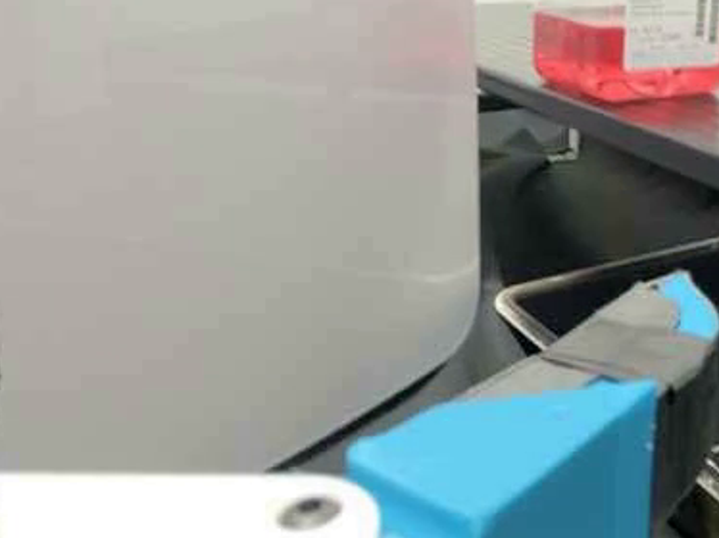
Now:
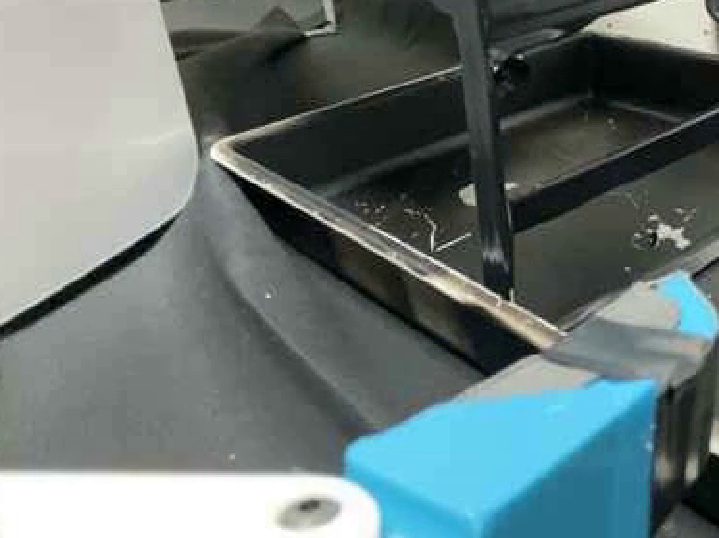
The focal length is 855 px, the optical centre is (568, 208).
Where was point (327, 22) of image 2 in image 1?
[570, 148]
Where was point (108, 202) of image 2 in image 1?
[399, 343]
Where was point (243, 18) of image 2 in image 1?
[493, 136]
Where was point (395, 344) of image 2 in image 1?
out of view
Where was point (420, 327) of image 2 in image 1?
out of view
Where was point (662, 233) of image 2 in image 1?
out of view
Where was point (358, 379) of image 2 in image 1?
out of view
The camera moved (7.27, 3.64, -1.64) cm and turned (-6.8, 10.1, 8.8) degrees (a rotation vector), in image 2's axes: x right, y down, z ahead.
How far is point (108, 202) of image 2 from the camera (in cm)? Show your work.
Match in image 1: (399, 343)
Lens distortion: too large to triangulate
Depth by eye ≈ 40.8 cm
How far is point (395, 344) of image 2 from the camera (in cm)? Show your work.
Match in image 1: out of view, so can't triangulate
Depth by eye ≈ 35.2 cm
